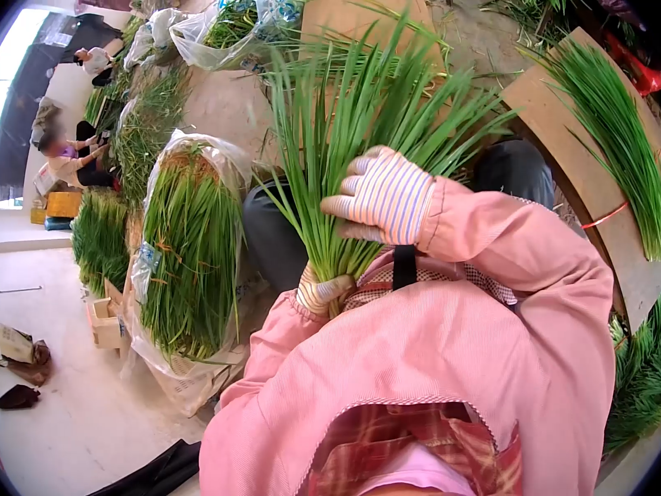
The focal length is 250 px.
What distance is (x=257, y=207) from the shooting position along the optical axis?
466mm

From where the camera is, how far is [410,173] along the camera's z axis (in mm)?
236

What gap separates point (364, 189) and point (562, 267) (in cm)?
22.8

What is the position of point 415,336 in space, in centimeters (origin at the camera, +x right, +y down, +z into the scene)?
(7.3, 7.5, 19.8)

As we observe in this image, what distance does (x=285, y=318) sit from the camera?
0.360 m

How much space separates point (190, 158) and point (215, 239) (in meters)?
0.212

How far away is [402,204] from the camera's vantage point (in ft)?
0.750

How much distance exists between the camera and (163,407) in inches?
38.22

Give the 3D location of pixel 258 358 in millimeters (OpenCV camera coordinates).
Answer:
(-112, 173, 358)

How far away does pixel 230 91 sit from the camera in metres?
1.126

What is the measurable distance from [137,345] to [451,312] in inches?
31.12

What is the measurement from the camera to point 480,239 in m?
0.204

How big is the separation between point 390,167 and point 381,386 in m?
0.194

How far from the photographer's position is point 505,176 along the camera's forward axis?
1.057 feet

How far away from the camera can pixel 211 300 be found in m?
0.580

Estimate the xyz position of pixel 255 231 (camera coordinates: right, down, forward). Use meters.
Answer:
(-0.146, -0.032, 0.480)

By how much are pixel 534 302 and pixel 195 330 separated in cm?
70.9
